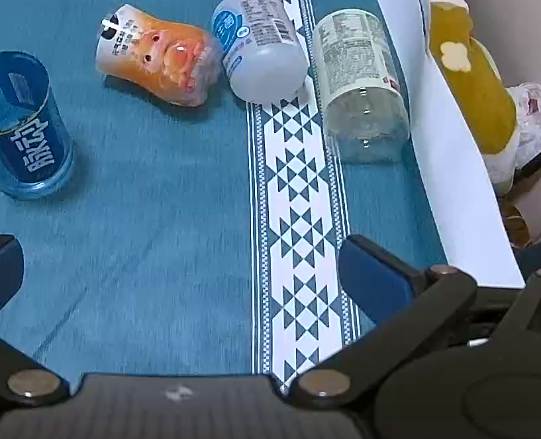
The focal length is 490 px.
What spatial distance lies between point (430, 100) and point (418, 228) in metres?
0.094

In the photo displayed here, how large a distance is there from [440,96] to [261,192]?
15.1cm

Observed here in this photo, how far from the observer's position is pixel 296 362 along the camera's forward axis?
12.12 inches

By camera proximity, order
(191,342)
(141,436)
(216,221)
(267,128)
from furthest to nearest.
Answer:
1. (267,128)
2. (216,221)
3. (191,342)
4. (141,436)

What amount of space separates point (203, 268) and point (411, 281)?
0.234 metres

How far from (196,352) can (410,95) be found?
9.62 inches

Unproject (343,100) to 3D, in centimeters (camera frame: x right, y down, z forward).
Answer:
(5.3, -8.2, 34.2)

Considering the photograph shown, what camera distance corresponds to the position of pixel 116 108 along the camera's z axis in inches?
14.36

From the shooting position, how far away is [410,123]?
36.4 cm

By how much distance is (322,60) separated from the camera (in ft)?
1.198

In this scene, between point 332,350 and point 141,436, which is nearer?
point 141,436

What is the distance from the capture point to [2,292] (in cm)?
10.9

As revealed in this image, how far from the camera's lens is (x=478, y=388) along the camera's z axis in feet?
0.198

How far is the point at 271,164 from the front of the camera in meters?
0.366

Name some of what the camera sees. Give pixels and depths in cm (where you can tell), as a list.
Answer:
- clear bottle [361, 74]
- white-blue bottle [259, 47]: 33.7 cm
- orange cup [159, 57]: 32.7 cm

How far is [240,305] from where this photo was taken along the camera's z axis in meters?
0.318

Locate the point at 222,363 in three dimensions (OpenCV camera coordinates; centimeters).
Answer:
(-2.7, 9.1, 30.0)

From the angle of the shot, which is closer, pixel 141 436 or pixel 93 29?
pixel 141 436
